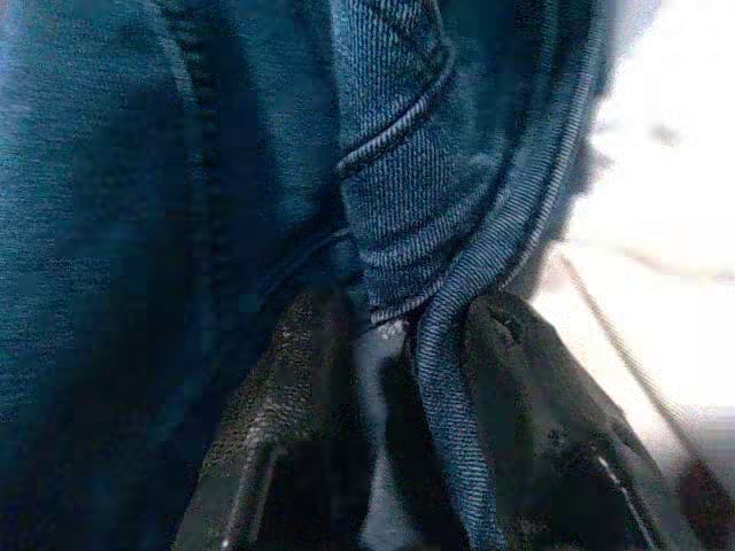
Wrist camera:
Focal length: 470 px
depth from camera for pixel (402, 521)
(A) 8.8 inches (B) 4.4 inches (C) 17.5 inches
B
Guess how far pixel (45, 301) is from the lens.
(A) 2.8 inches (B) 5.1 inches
A
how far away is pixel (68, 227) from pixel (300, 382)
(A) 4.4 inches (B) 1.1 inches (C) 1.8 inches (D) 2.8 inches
C
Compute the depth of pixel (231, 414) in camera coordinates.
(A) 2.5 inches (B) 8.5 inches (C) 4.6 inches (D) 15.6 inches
A
